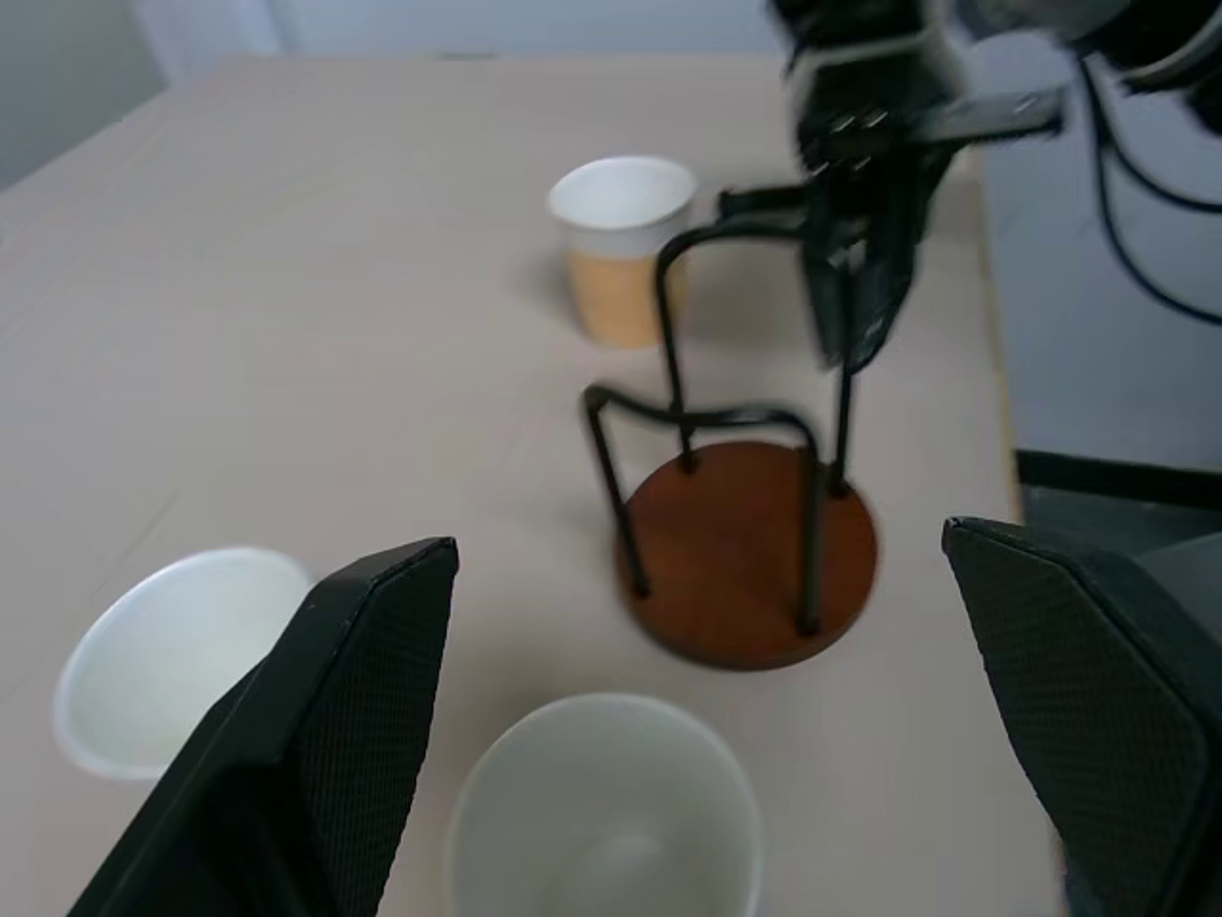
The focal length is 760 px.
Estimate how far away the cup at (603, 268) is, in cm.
40.1
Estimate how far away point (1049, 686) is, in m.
0.080
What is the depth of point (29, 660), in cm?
30.2
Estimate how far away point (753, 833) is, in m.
0.170
